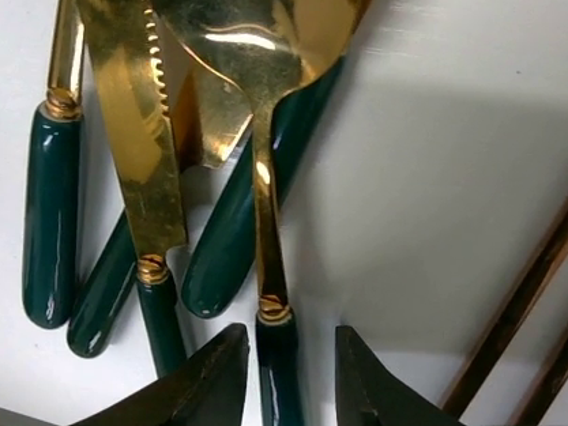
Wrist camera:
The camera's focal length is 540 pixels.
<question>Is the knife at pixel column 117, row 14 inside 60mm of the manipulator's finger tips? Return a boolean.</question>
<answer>false</answer>
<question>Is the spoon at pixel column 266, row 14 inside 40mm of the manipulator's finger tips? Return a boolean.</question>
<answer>false</answer>
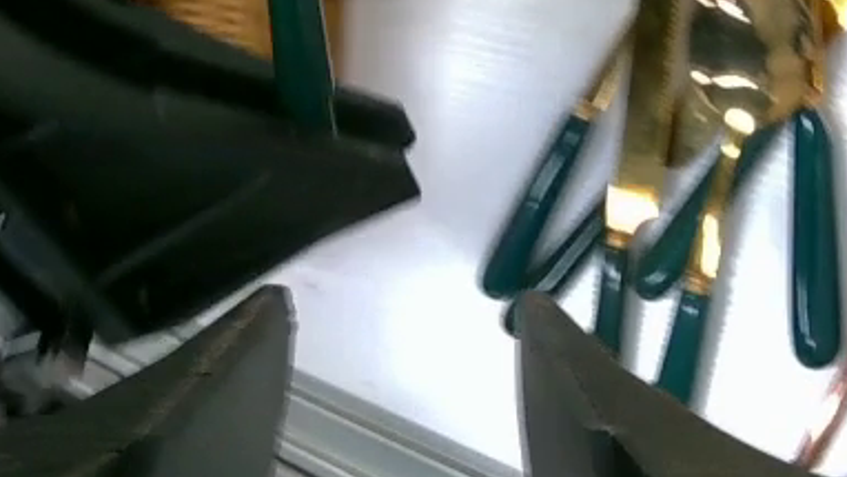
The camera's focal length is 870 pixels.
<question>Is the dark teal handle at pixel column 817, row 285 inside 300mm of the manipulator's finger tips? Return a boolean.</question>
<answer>true</answer>
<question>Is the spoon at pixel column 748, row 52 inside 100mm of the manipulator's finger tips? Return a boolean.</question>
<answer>false</answer>
